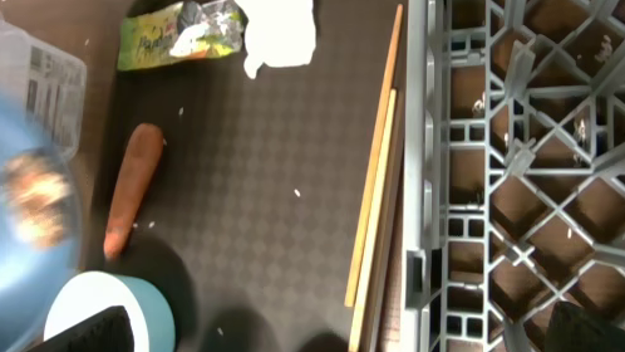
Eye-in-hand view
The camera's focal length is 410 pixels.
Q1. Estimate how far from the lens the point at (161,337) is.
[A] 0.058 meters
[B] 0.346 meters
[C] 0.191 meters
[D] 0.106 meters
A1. B

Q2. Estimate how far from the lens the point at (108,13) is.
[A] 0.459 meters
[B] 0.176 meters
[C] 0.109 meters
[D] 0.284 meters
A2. A

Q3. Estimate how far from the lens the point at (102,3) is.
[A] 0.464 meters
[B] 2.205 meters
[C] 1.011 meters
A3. A

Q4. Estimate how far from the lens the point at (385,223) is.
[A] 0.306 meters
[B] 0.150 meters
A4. A

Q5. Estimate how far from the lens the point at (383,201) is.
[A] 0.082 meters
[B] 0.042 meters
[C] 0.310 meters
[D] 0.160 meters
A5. C

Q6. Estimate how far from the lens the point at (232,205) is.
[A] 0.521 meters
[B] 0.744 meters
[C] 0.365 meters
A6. C

